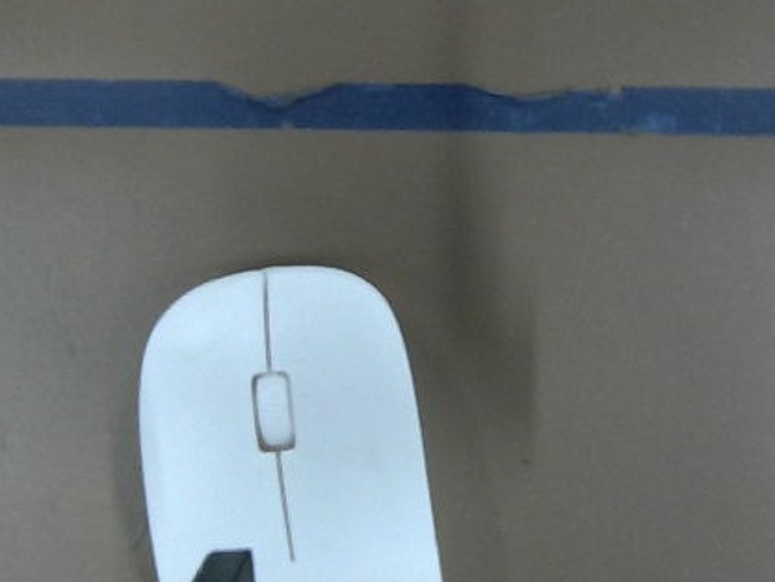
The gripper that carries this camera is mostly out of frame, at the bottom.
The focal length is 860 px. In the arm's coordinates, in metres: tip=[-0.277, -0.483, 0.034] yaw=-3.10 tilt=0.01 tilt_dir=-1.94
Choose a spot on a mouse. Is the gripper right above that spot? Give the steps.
Mouse: at (298, 478)
Where the gripper would land: (499, 490)
Error right in the image ≈ -0.041 m
Error up in the image ≈ 0.013 m
Image right, in the arm's axes = (cos(yaw), sin(yaw)) = (cos(-3.10), sin(-3.10)) = (-0.999, -0.042)
Image up, in the arm's axes = (-sin(yaw), cos(yaw)) = (0.042, -0.999)
Move = error right × image right + error up × image up = -0.041 × (-0.999, -0.042) + 0.013 × (0.042, -0.999) = (0.042, -0.011) m
Target = tip + move = (-0.277, -0.483) + (0.042, -0.011) = (-0.235, -0.494) m
Distance to move = √(0.042² + (-0.011)²) = 0.043 m
Lined up (within 0.02 m)? 0.043 ≥ 0.02, so no
